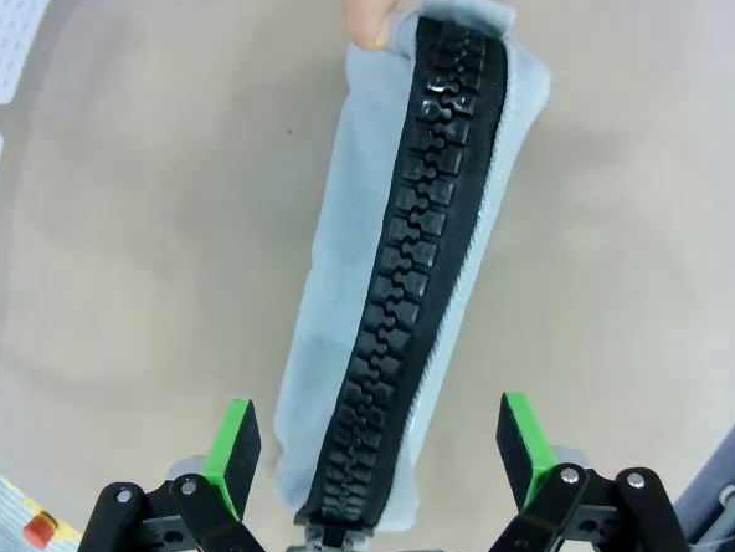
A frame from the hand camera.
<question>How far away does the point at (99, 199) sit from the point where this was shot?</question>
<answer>It's roughly 0.214m from the lens.</answer>
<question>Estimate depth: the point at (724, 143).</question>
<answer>Maybe 0.181m.</answer>
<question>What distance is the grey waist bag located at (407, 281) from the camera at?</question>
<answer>I'd estimate 0.114m.</answer>
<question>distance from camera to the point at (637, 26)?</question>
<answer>0.171m.</answer>
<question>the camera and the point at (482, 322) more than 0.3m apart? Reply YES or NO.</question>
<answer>NO.</answer>
